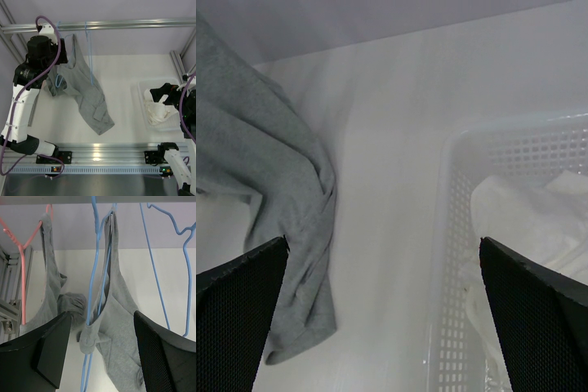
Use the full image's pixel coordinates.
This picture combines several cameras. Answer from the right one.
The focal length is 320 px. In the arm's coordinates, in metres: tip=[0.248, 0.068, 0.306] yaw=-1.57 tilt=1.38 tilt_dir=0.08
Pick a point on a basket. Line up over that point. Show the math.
Basket: pixel (451, 246)
Spot straight below the gripper: (463, 309)
Gap right in the picture ~ -0.005 m
Gap up in the picture ~ 0.067 m
Picture right, in the arm's axes = (cos(yaw), sin(yaw)) = (cos(-1.57), sin(-1.57)) = (0.001, -1.000)
Picture up, in the arm's axes = (-sin(yaw), cos(yaw)) = (1.000, 0.001)
Move = gap right * picture right + gap up * picture up = -0.005 * (0.001, -1.000) + 0.067 * (1.000, 0.001) = (0.067, 0.005) m
Target = tip + move = (0.248, 0.068) + (0.067, 0.005) = (0.315, 0.073) m
Length of the move = sqrt(0.067**2 + 0.005**2) = 0.067 m
Lined up already (within 0.02 m)? 0.067 >= 0.02, so no
